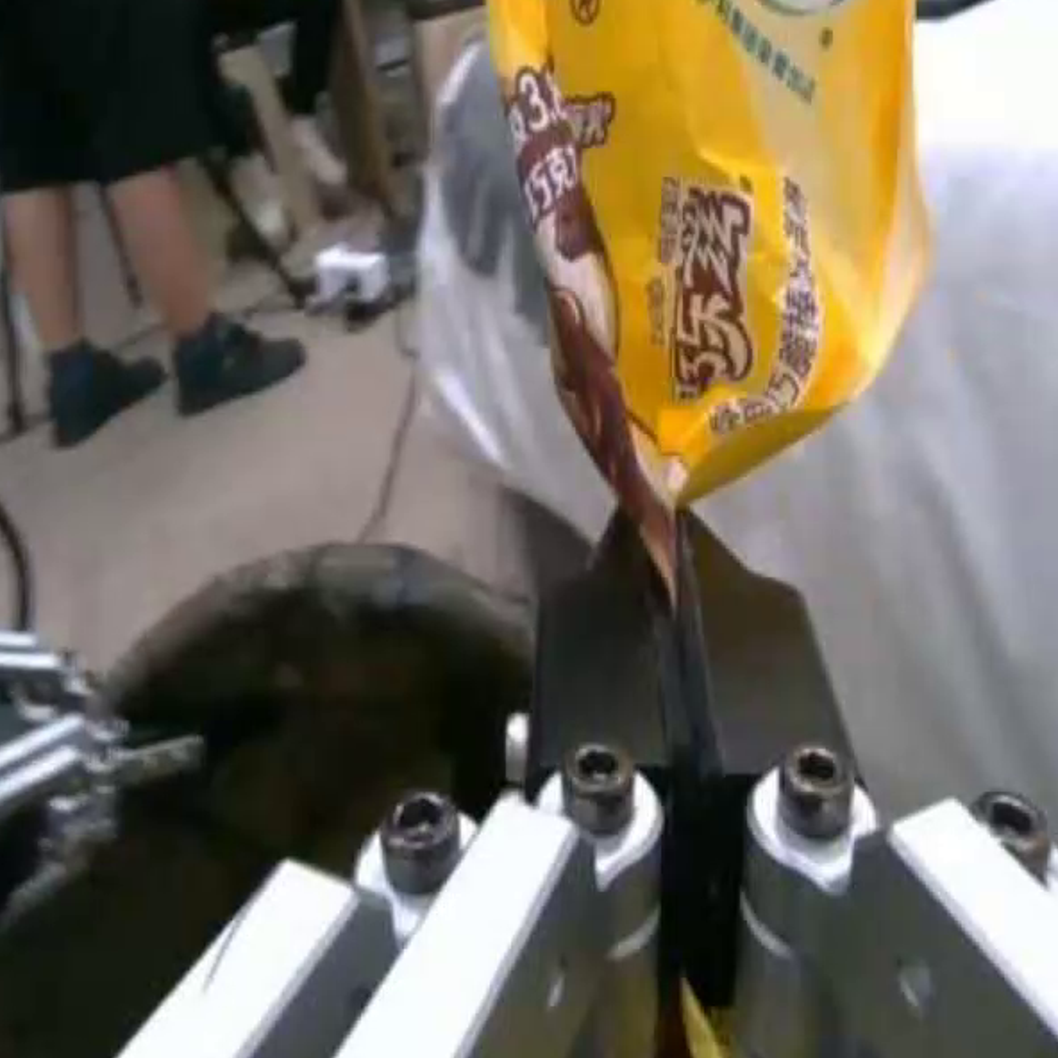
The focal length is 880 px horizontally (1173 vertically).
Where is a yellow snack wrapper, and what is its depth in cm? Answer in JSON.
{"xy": [751, 184], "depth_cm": 11.5}
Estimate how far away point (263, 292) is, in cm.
231.9
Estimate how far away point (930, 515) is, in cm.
33.4
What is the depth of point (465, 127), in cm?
73.8
